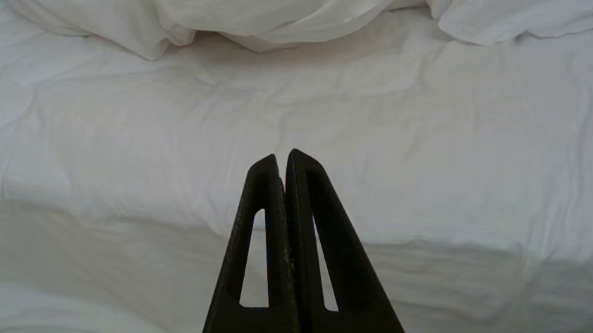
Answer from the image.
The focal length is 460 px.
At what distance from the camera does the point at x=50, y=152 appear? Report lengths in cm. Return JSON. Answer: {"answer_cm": 46.3}
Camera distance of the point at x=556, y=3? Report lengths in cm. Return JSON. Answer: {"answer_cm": 66.3}
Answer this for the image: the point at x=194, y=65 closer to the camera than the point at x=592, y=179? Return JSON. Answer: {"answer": false}
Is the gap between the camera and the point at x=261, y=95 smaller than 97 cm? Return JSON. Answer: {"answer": true}
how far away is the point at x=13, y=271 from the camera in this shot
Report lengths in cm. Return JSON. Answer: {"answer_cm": 54.7}
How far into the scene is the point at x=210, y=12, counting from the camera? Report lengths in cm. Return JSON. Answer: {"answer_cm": 44.0}
